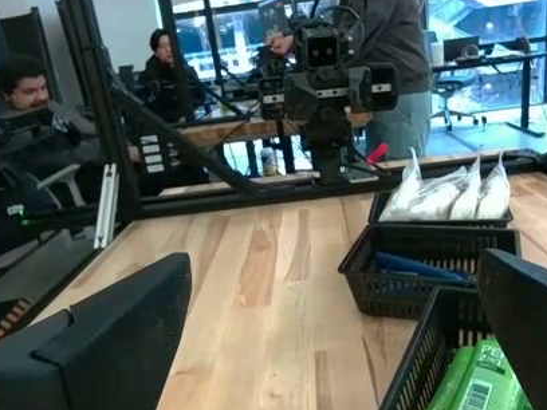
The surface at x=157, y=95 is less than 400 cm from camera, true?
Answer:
yes
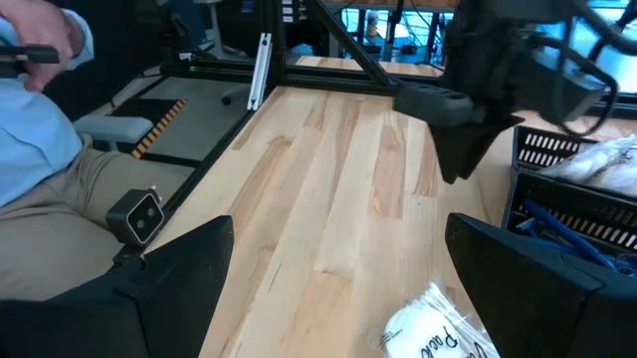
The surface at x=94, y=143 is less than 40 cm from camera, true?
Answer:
no
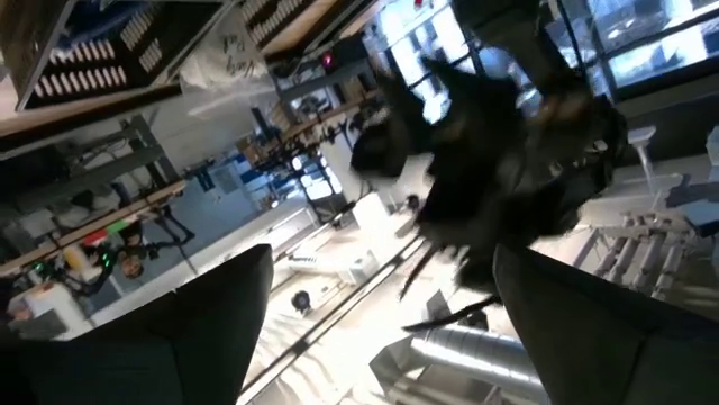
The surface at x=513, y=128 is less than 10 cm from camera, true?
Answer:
no
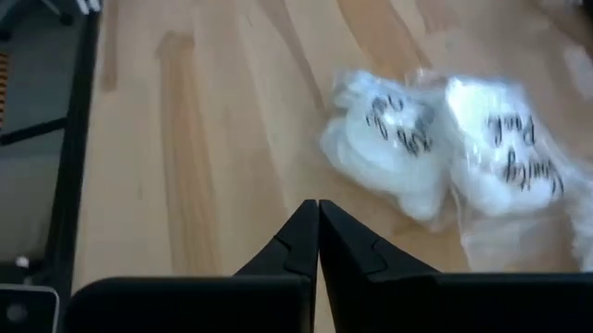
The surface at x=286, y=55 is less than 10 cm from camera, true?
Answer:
no
